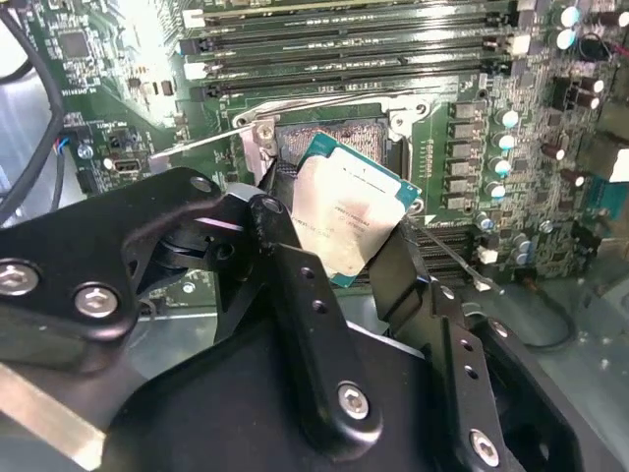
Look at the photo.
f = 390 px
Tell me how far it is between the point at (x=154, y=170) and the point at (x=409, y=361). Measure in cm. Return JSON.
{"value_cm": 18.0}
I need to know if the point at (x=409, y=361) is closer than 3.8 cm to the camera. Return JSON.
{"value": false}
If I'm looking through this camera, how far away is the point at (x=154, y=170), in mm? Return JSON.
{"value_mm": 218}
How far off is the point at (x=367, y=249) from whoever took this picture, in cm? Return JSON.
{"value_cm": 15.7}
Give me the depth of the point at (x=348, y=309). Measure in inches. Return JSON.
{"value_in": 10.0}
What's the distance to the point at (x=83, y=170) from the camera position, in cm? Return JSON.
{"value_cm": 21.5}
